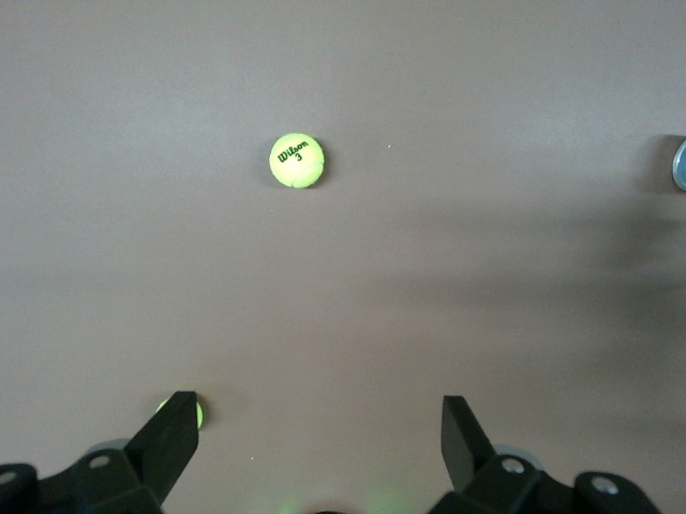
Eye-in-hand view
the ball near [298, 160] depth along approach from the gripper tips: 0.357 metres.
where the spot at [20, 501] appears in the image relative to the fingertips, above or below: Below.
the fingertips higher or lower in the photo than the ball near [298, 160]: Lower.
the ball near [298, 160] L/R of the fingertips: Left.
